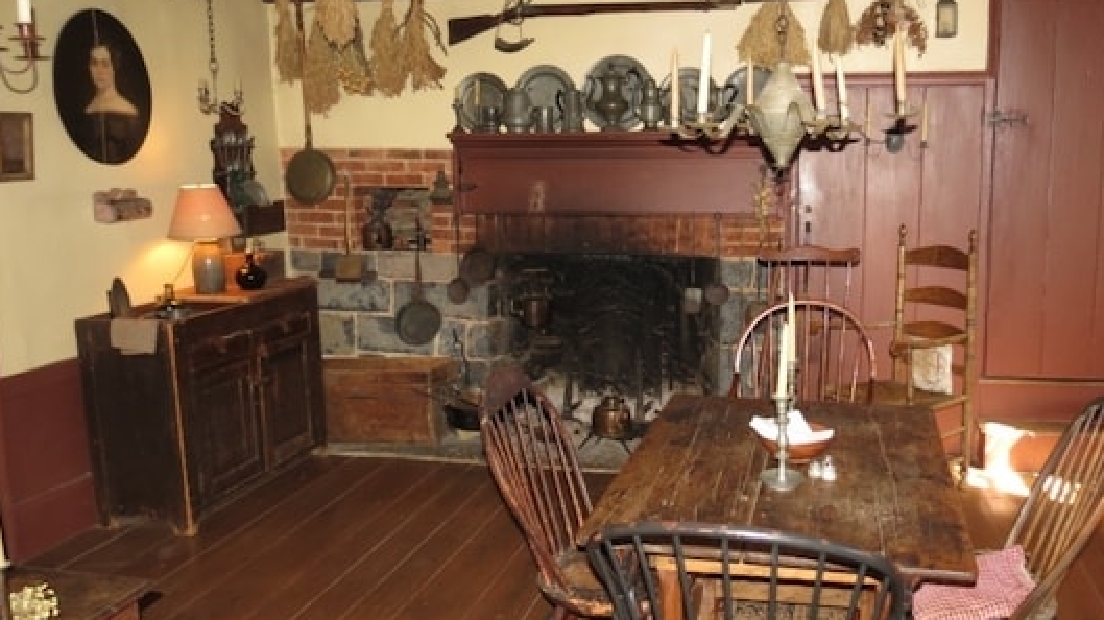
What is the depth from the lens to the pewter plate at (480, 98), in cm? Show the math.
Edges: (480, 72), (480, 131)
Physical size across the line of sight ~ 31.3 cm
Apparent size = 131 - 72 = 59 px
Focal length ~ 960 px
Depth = focal length * physical size / apparent size = 960 * 31.3 / 59 = 509.3 cm
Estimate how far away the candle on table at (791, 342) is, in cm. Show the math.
Edges: (792, 290), (793, 393)
Physical size across the line of sight ~ 25.1 cm
Apparent size = sqrt((793 - 792)**2 + (393 - 290)**2) = 103 px
Depth = focal length * physical size / apparent size = 960 * 25.1 / 103 = 233.9 cm
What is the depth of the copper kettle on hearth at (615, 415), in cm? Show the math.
Edges: (612, 394), (612, 440)
Physical size across the line of sight ~ 23.2 cm
Apparent size = 440 - 394 = 46 px
Depth = focal length * physical size / apparent size = 960 * 23.2 / 46 = 484.2 cm
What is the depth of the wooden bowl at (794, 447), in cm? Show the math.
Edges: (759, 443), (833, 439)
Physical size across the line of sight ~ 19.2 cm
Apparent size = sqrt((833 - 759)**2 + (443 - 439)**2) = 74 px
Depth = focal length * physical size / apparent size = 960 * 19.2 / 74 = 249.1 cm
